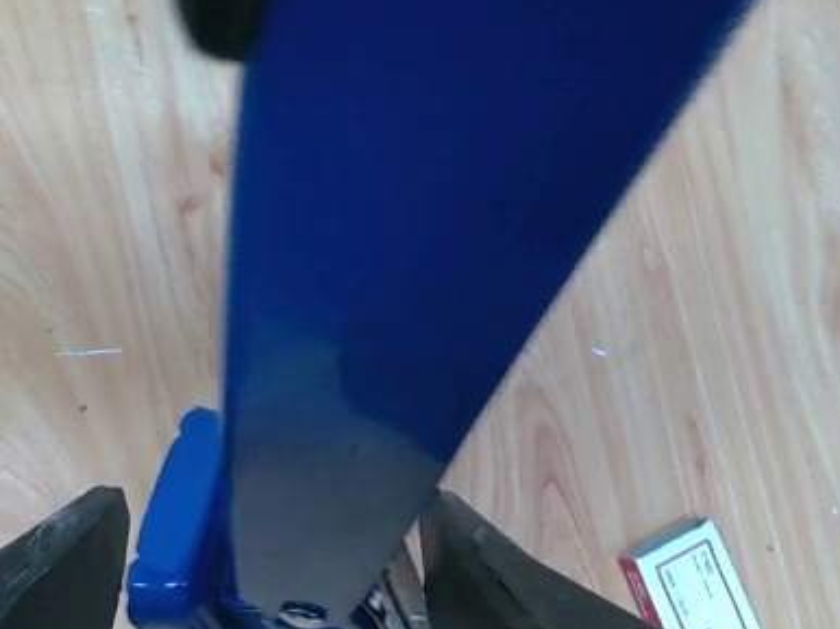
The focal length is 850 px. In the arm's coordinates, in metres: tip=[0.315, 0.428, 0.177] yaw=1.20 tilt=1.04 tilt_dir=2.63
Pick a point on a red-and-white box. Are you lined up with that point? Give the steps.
Red-and-white box: pixel (684, 582)
Going straight down, the gripper lands at: (188, 525)
Error right in the image ≈ 0.190 m
Error up in the image ≈ -0.022 m
Image right, in the arm's axes = (cos(yaw), sin(yaw)) = (cos(1.20), sin(1.20)) = (0.362, 0.932)
Image up, in the arm's axes = (-sin(yaw), cos(yaw)) = (-0.932, 0.362)
Move = error right × image right + error up × image up = 0.190 × (0.362, 0.932) + (-0.022) × (-0.932, 0.362) = (0.089, 0.169) m
New position = tip + move = (0.315, 0.428) + (0.089, 0.169) = (0.404, 0.597) m
Distance to move = √(0.089² + 0.169²) = 0.191 m
Lined up (within 0.02 m)? 0.191 ≥ 0.02, so no
